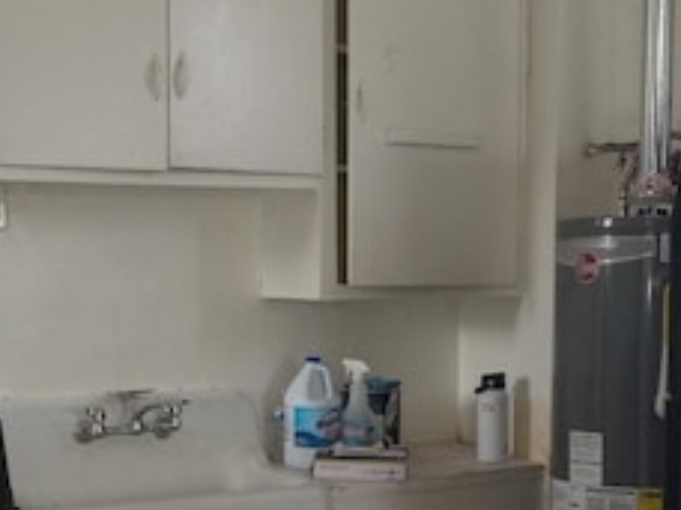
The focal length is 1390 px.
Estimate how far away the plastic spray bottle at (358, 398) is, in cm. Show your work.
Edges: (359, 359), (362, 447)
True span ≈ 22.1 cm
Span in the image = √((362 - 359)² + (447 - 359)²) = 88 px
Distance = focal length × true span / span in the image = 1390 × 22.1 / 88 = 349.1 cm
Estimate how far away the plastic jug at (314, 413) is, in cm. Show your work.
Edges: (313, 356), (306, 470)
True span ≈ 28.3 cm
Span in the image = √((313 - 306)² + (470 - 356)²) = 114 px
Distance = focal length × true span / span in the image = 1390 × 28.3 / 114 = 345.1 cm
